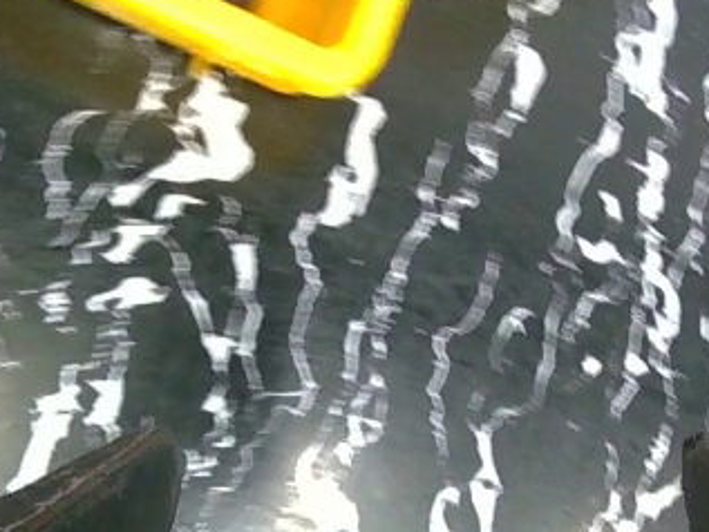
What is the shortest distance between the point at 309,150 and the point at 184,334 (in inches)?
3.24

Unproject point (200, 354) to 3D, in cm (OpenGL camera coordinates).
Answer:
(-5.4, -3.2, -31.5)

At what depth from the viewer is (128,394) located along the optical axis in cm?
30.7

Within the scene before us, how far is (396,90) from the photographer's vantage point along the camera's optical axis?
1.134 feet

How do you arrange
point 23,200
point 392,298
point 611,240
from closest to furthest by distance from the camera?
point 23,200 < point 392,298 < point 611,240

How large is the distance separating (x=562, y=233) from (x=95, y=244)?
0.593ft

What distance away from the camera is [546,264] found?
353mm

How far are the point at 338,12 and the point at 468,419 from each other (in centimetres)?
15.7

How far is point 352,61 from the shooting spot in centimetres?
27.6

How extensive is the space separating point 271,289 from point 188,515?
0.281 ft

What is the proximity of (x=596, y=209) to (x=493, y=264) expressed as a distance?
0.054 metres

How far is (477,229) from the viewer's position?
347 mm

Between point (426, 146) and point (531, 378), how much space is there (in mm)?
102

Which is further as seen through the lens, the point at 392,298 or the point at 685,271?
the point at 685,271

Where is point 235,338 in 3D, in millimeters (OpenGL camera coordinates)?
(-42, -26, -319)

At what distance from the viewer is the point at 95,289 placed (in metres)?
0.309

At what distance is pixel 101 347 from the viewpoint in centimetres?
30.7

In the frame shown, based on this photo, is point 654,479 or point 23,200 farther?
point 654,479

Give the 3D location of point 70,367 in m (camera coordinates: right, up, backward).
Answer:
(-0.096, -0.035, -0.304)

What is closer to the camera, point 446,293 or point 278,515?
point 278,515

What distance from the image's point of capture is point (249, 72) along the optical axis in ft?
1.063

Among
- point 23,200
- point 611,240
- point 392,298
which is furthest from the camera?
point 611,240

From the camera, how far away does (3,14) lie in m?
0.313
